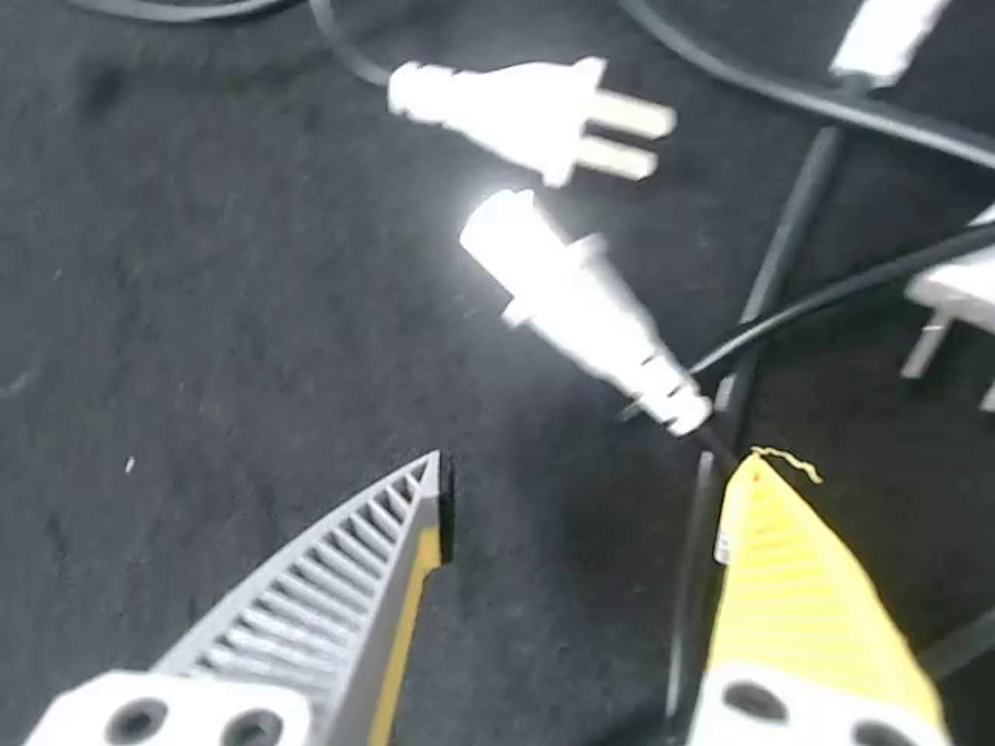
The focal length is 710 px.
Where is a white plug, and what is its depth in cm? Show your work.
Pixel: (526, 112)
Endpoints: (531, 64), (533, 168)
Size in the image = √((533 - 531)² + (168 - 64)²) = 104 px
Actual size ≈ 1.9 cm
Distance = focal length × actual size / size in the image = 710 × 1.9 / 104 = 13.0 cm
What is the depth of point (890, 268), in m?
0.121
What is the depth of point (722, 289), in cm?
13.8
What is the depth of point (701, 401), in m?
0.126
